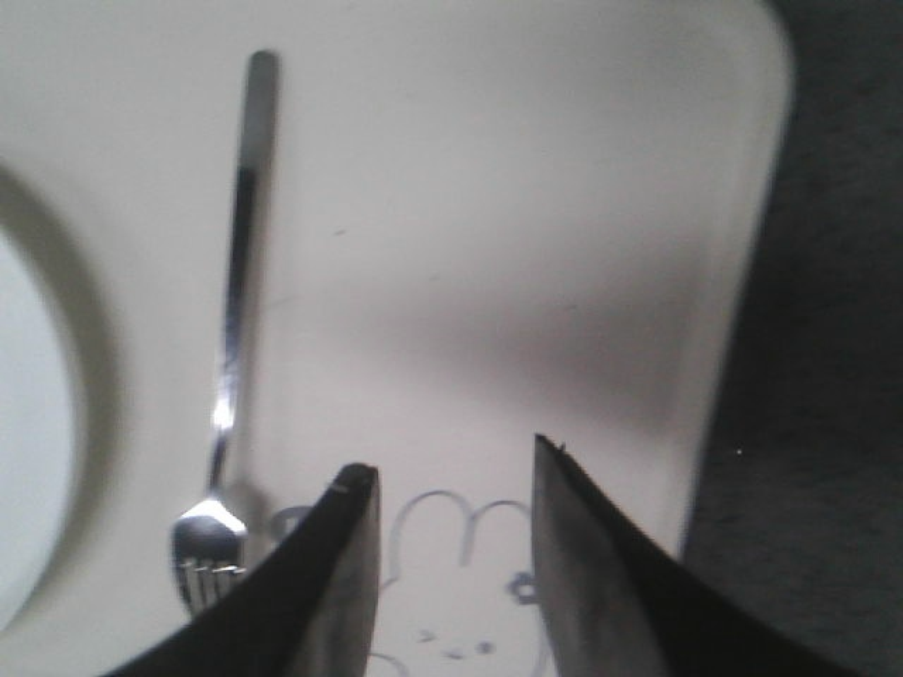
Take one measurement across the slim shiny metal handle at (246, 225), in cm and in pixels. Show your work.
Actual size ~ 13.8 cm
Endpoints: (217, 489), (266, 51)
Size in the image = sqrt((266 - 217)**2 + (489 - 51)**2) = 441 px
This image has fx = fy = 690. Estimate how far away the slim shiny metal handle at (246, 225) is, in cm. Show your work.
Distance from the camera = focal length * actual size / size in the image = 690 * 13.8 / 441 = 21.6 cm
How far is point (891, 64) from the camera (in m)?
0.20
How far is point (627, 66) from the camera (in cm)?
20.3
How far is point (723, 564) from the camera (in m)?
0.21
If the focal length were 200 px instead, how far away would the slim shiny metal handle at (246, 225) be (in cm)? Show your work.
Distance from the camera = focal length * actual size / size in the image = 200 * 13.8 / 441 = 6.3 cm
